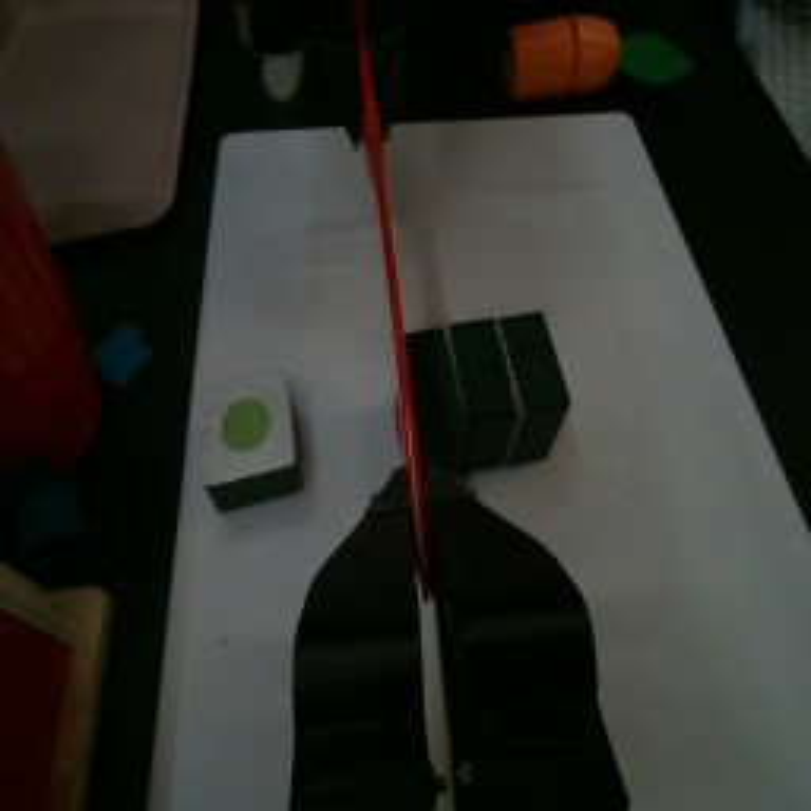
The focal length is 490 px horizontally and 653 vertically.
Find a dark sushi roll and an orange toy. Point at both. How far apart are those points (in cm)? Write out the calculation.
Dark sushi roll: pixel (486, 391), depth: about 17.4 cm
Orange toy: pixel (571, 49), depth: about 29.1 cm
Offset in the image plane: about 17.2 cm
Depth offset = 29.1 - 17.4 = 11.7 cm
Total distance = sqrt(offset in the image plane^2 + depth offset^2) = sqrt(17.2^2 + 11.7^2) = 20.8 cm
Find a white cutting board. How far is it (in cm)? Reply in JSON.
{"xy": [651, 511], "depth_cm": 20.1}
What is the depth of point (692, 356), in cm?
23.4
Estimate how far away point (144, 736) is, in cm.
16.2
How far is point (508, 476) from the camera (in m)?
0.21
